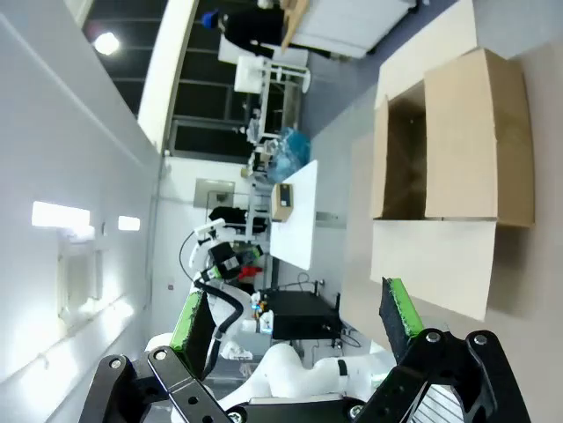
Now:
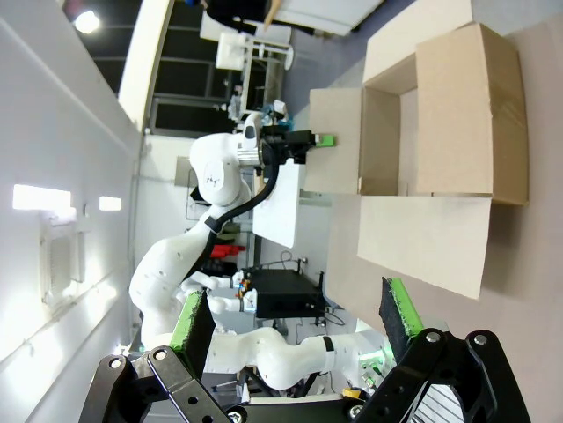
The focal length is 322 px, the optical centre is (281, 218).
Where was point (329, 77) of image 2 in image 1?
[345, 99]
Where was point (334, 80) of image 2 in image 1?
[351, 103]
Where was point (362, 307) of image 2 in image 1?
[375, 327]
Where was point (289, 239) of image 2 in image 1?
[306, 261]
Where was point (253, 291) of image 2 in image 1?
[270, 312]
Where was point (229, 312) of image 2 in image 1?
[245, 333]
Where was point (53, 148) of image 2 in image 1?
[73, 167]
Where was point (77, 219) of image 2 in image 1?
[96, 238]
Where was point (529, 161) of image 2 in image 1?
[534, 183]
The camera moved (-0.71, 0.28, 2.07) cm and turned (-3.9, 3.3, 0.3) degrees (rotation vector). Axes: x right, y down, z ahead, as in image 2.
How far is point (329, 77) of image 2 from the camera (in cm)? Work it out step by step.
Match in image 1: (345, 99)
Lens distortion: too large to triangulate
Depth ≈ 304.4 cm
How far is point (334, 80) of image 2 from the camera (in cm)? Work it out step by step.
Match in image 1: (351, 103)
Lens distortion: too large to triangulate
Depth ≈ 291.6 cm
